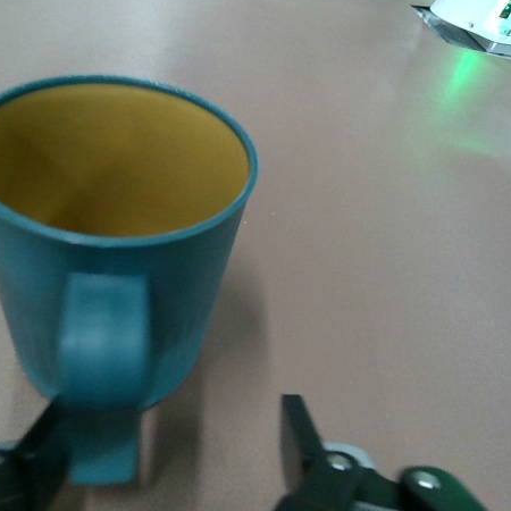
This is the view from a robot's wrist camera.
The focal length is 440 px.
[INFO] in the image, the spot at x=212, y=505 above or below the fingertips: below
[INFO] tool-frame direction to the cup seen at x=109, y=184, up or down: up
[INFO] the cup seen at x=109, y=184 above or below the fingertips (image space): above
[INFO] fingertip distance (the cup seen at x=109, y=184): 89 mm
